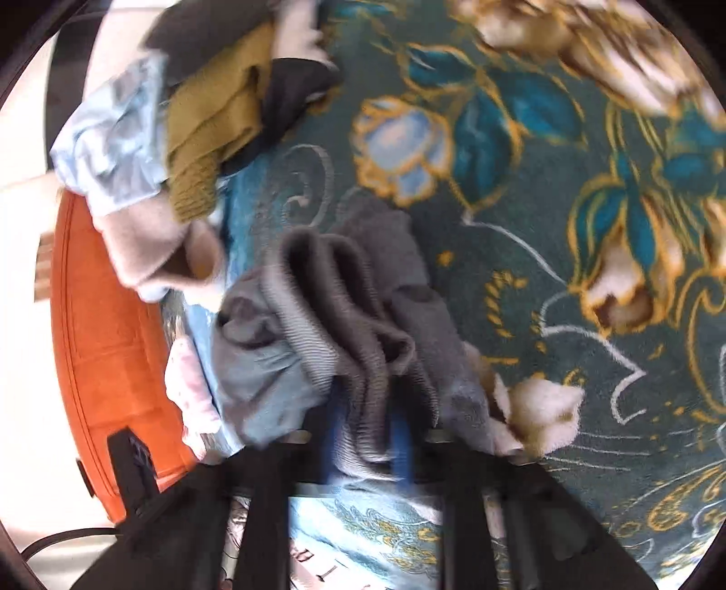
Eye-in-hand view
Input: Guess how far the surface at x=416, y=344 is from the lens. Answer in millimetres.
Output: That's 120 mm.
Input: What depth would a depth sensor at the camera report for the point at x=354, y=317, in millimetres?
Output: 110 mm, roughly.
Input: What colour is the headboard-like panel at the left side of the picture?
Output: Orange-brown
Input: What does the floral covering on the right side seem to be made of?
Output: Soft fabric
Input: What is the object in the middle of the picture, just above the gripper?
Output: It is a crumpled grey piece of clothing or cloth.
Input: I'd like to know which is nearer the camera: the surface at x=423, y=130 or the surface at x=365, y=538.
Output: Pretty sure it's the surface at x=423, y=130.
